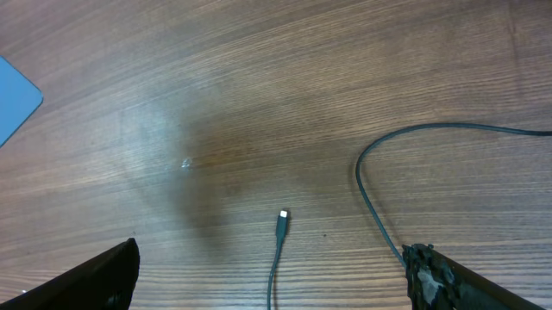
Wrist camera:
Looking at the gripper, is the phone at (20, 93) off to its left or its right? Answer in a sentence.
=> From the hand's current position, the phone at (20, 93) is to the left.
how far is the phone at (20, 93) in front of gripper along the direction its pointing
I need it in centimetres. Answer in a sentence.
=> Moving straight along its axis, the tool tip reaches the level of the phone at (20, 93) after 10.3 centimetres.
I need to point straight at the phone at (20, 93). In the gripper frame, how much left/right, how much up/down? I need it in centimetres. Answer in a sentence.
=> Aligning the claw with the phone at (20, 93) in the gripper frame takes 16.1 centimetres left and 3.3 centimetres up.
